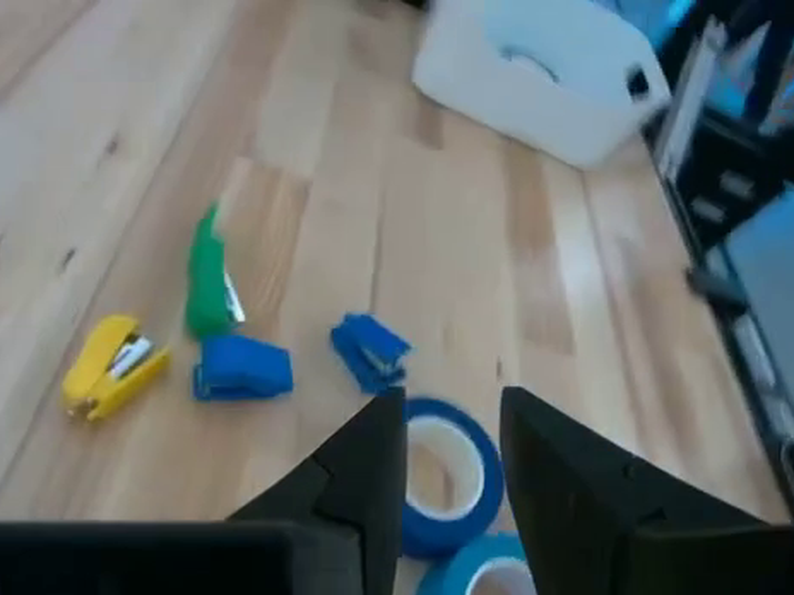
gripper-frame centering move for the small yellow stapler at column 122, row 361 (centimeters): left: 12, down: 3
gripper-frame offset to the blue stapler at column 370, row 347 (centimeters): left: 3, down: 5, forward: 14
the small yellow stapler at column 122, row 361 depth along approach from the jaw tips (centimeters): 9
